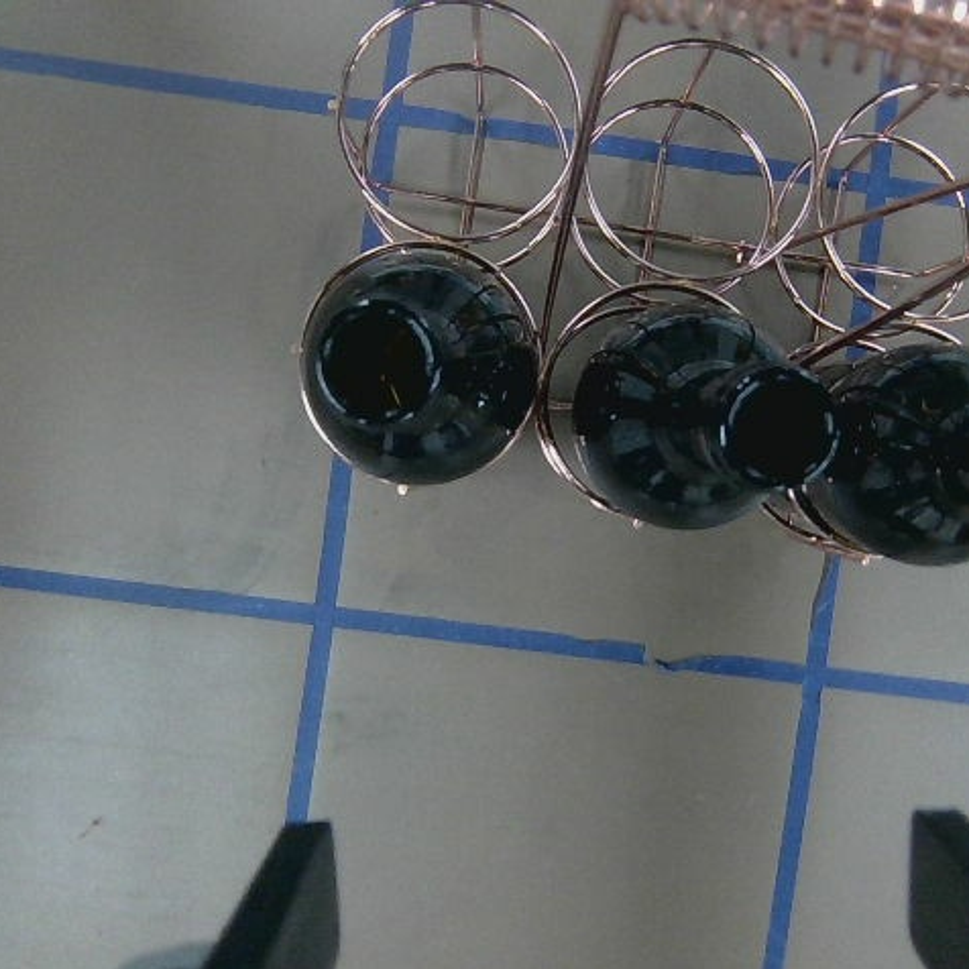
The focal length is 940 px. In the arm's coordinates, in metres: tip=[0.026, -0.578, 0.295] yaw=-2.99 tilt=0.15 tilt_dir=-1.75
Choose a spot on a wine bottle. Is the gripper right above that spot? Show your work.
Wine bottle: pixel (951, 457)
Where the gripper would land: (546, 638)
Error right in the picture ≈ 0.108 m
Error up in the picture ≈ 0.070 m
Picture right, in the arm's axes = (cos(yaw), sin(yaw)) = (cos(-2.99), sin(-2.99)) = (-0.989, -0.151)
Picture up, in the arm's axes = (-sin(yaw), cos(yaw)) = (0.151, -0.989)
Move = error right × picture right + error up × picture up = 0.108 × (-0.989, -0.151) + 0.070 × (0.151, -0.989) = (-0.096, -0.086) m
New position = tip + move = (0.026, -0.578) + (-0.096, -0.086) = (-0.070, -0.664) m
Distance to move = √((-0.096)² + (-0.086)²) = 0.129 m
Lined up (within 0.02 m)? 0.129 ≥ 0.02, so no
